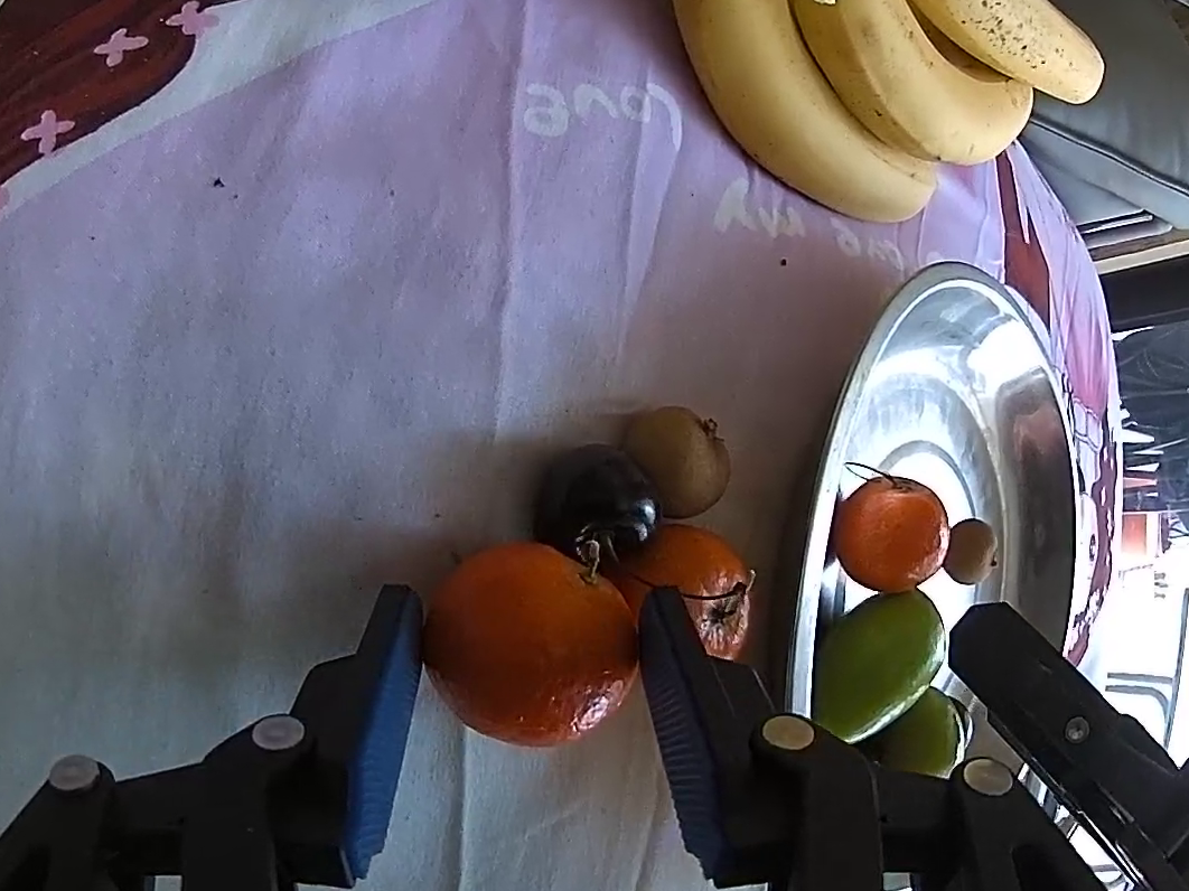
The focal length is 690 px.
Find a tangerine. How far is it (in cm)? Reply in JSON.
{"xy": [530, 641], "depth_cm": 11.1}
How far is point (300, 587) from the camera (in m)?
0.121
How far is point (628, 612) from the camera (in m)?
0.123
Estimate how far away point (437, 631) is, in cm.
11.7
